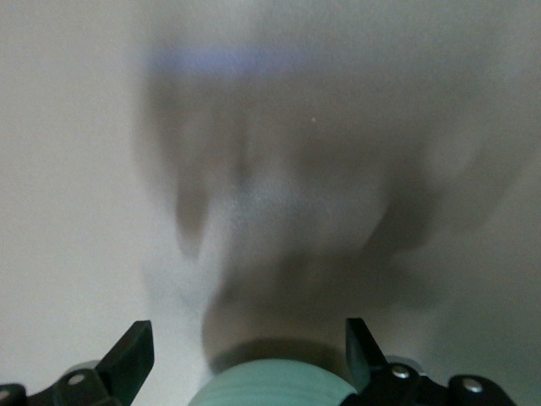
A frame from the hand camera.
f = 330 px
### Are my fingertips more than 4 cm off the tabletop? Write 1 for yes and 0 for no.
0

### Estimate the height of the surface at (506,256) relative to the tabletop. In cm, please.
roughly 0.0 cm

